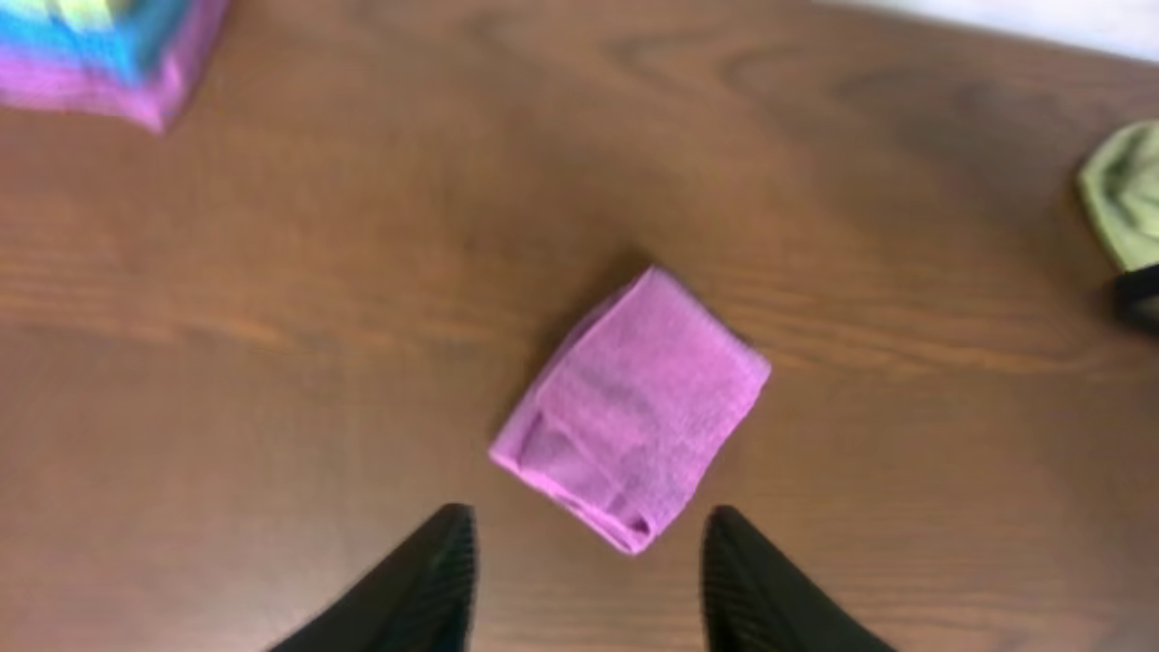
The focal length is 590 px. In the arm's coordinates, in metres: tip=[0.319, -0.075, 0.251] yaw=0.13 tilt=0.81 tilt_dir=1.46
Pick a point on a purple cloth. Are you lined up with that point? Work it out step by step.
Purple cloth: at (49, 87)
Going straight down, the gripper lands at: (469, 527)
Error right in the picture ≈ -0.263 m
Error up in the picture ≈ 0.243 m
Picture right, in the arm's axes = (cos(yaw), sin(yaw)) = (cos(0.13), sin(0.13)) = (0.992, 0.130)
Picture up, in the arm's axes = (-sin(yaw), cos(yaw)) = (-0.130, 0.992)
Move = error right * picture right + error up * picture up = -0.263 * (0.992, 0.130) + 0.243 * (-0.130, 0.992) = (-0.292, 0.207) m
Goal = tip + move = (0.319, -0.075) + (-0.292, 0.207) = (0.027, 0.132) m
Length of the move = sqrt((-0.292)^2 + 0.207^2) = 0.358 m
Lined up (within 0.02 m)? 0.358 >= 0.02, so no
